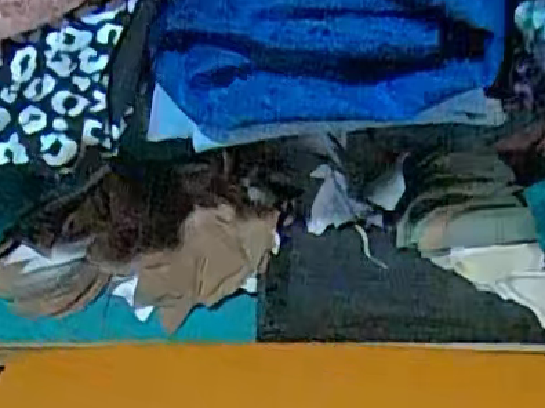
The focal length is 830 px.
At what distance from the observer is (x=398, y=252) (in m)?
0.856

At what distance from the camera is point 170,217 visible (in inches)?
34.71

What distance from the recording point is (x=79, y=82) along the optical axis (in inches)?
25.31

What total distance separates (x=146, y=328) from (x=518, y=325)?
0.353 metres

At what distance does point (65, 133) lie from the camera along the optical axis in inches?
25.11

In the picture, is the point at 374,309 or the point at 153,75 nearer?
the point at 153,75

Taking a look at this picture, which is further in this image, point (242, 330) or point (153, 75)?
point (242, 330)

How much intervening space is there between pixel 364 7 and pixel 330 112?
9.5cm

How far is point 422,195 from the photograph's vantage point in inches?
34.15

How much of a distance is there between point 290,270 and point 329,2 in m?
0.343

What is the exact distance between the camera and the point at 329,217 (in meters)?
0.892

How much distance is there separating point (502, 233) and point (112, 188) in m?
0.406

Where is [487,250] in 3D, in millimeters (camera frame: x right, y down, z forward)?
(213, 45, 850)

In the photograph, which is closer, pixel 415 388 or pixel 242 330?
pixel 415 388

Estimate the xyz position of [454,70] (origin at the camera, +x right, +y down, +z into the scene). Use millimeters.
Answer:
(135, -99, 623)

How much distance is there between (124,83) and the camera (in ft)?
2.288

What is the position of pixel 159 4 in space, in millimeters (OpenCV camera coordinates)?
(-90, -159, 650)

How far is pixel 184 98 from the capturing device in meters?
0.670

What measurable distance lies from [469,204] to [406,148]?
0.085 metres

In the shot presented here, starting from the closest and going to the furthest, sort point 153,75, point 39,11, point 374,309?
point 39,11, point 153,75, point 374,309

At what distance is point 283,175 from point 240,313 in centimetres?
15.9

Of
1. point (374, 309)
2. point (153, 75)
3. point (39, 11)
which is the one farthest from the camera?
point (374, 309)

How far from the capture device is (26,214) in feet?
2.857
